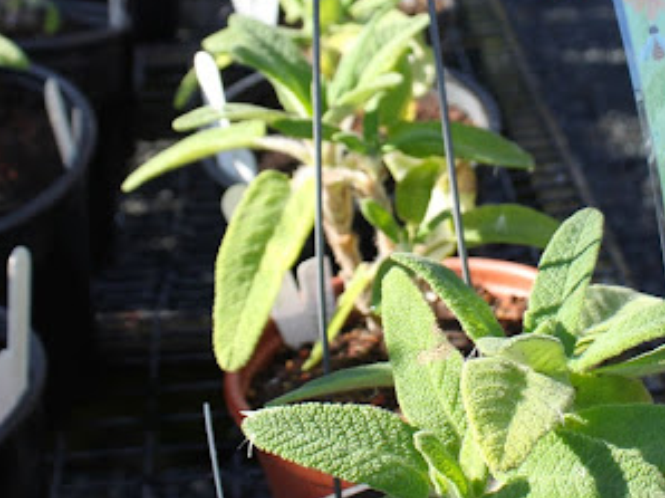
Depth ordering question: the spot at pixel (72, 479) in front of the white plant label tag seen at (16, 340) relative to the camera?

Nope

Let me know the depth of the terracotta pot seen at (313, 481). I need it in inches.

33.7 inches

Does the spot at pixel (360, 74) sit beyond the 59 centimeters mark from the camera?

Yep

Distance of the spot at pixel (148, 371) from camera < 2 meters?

Yep

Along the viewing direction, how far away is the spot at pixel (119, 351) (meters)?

1.127 meters

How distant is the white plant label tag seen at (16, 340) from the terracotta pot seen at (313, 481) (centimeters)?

12.9 centimeters

